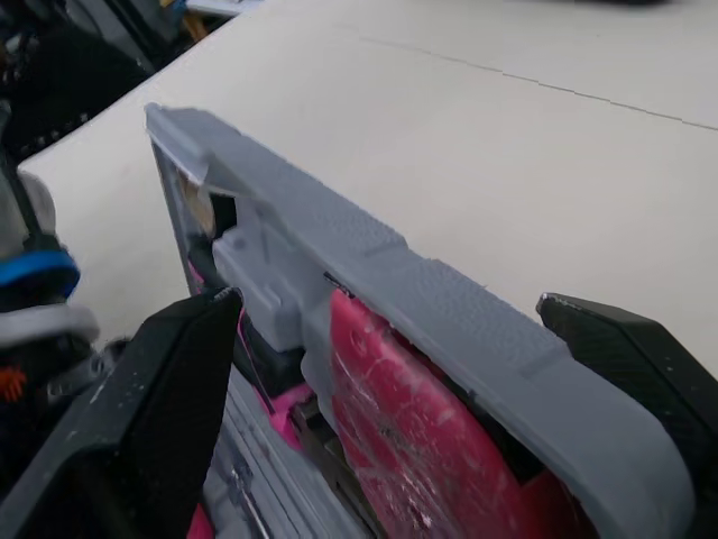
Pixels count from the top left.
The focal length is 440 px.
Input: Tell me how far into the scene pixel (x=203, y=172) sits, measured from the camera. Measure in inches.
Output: Around 4.4 in.
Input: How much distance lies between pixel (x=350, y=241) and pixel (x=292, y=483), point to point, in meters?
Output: They're about 0.122 m apart.
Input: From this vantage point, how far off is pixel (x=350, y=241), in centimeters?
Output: It's 8.7 cm away.
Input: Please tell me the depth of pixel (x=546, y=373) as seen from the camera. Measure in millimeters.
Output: It's about 61 mm away.
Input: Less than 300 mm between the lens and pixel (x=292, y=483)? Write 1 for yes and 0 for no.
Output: 1
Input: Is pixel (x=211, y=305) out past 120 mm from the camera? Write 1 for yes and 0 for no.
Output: 0
